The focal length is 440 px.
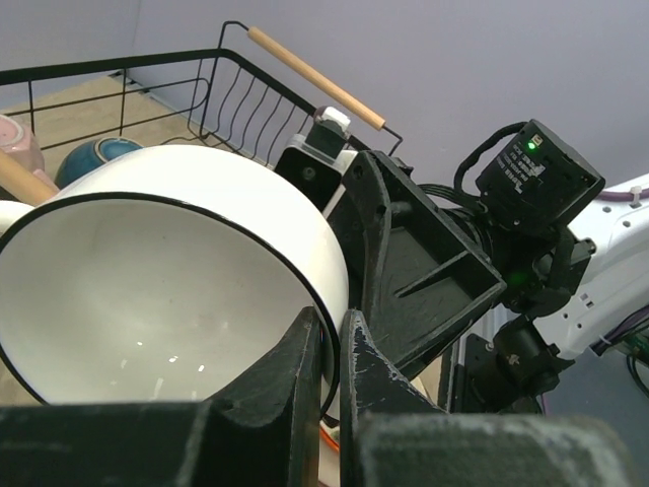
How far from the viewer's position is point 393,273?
191mm

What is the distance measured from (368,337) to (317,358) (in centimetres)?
2.0

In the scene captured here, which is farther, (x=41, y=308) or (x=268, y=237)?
(x=41, y=308)

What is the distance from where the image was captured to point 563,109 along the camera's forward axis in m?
0.65

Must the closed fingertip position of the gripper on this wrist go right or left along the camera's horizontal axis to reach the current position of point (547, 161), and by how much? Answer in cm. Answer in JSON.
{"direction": "right", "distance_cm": 12.7}

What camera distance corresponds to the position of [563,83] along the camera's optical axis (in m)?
0.63

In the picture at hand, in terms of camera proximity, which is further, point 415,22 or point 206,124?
point 206,124

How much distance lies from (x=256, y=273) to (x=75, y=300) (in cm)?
6.1

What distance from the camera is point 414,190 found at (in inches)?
8.84

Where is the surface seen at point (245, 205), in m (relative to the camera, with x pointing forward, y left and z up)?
(0.124, 0.022, 0.011)

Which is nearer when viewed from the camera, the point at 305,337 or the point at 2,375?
the point at 305,337

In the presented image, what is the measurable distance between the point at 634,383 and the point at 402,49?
74.4 centimetres

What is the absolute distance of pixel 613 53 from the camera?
587mm

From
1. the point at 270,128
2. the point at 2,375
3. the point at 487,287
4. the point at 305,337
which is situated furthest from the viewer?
the point at 270,128

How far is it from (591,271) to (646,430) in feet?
1.89

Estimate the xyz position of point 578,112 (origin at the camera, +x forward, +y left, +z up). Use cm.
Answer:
(64.0, -38.9, 20.1)

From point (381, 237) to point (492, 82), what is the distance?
57.5 centimetres

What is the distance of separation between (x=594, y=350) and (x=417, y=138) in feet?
1.73

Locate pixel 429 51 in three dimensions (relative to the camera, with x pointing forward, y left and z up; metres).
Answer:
(0.664, -0.162, 0.297)

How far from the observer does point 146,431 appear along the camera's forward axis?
1.31 inches

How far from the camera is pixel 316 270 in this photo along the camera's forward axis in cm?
12.7

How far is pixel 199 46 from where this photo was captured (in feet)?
2.56

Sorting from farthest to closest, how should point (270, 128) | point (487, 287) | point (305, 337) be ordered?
1. point (270, 128)
2. point (487, 287)
3. point (305, 337)

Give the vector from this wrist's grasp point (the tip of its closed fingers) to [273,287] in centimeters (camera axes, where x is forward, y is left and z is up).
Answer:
(1.8, 2.3, 0.9)

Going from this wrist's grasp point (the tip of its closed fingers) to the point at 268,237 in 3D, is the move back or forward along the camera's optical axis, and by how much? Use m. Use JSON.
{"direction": "back", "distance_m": 0.030}

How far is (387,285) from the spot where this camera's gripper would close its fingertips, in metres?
0.04

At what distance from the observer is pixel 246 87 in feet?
2.42
